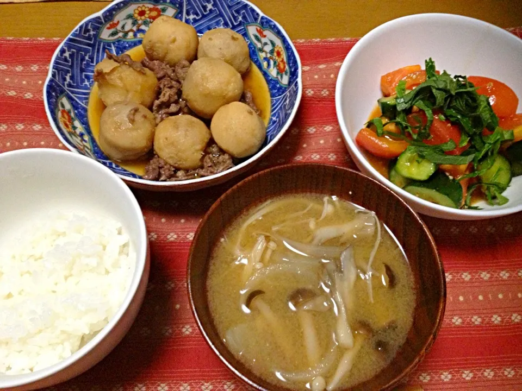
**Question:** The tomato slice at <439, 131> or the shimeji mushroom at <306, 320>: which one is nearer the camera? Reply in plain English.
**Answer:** In this photo, of the tomato slice at <439, 131> and the shimeji mushroom at <306, 320>, the one closer to the camera is the shimeji mushroom.

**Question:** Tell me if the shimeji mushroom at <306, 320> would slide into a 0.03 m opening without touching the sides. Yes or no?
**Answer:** yes

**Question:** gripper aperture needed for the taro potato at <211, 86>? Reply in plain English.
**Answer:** The real width of the taro potato at <211, 86> is roughly 0.033 m.

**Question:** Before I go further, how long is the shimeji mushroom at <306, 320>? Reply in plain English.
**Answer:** The actual length of the shimeji mushroom at <306, 320> is close to 0.038 m.

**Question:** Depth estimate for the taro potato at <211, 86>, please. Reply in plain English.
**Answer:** The camera depth at the taro potato at <211, 86> is 0.341 m.

